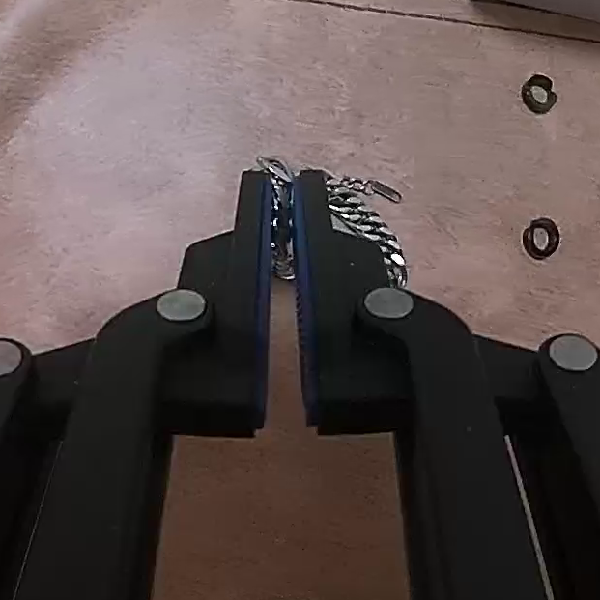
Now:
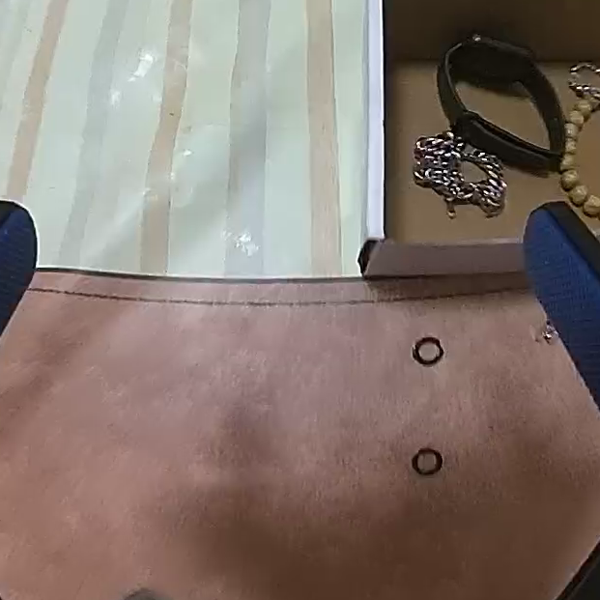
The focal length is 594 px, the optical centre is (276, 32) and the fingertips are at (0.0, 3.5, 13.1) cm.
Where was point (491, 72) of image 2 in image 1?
out of view
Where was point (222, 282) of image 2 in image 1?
out of view
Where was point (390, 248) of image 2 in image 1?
out of view
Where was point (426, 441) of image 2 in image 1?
[539, 209]
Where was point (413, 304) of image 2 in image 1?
[519, 37]
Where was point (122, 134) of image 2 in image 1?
out of view
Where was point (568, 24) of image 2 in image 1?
out of view
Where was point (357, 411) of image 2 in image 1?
[460, 159]
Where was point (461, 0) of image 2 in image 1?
out of view
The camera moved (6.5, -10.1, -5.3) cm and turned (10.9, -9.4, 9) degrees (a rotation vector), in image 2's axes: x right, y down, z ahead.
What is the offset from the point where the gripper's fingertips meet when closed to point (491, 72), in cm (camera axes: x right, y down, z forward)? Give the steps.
Same point in image 1: out of view, so can't triangulate
Depth: about 29.4 cm
Right of the camera: about 11.2 cm
Down from the camera: about 2.1 cm
Offset = (right, down, depth) - fingertips = (11.2, 2.1, 29.4) - (0.0, 3.5, 13.1) = (11.2, -1.4, 16.3) cm
Between the fingers? no
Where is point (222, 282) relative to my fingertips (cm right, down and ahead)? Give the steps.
Same point in image 1: out of view, so can't triangulate
Depth: about 25.5 cm
Right of the camera: about -2.5 cm
Down from the camera: about 11.5 cm
Offset = (right, down, depth) - fingertips = (-2.5, 11.5, 25.5) - (0.0, 3.5, 13.1) = (-2.5, 8.0, 12.4) cm
Between the fingers? no
